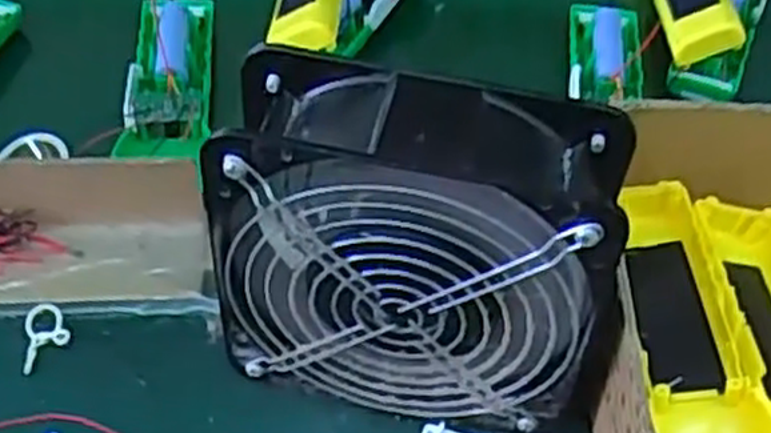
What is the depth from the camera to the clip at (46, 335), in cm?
44.8
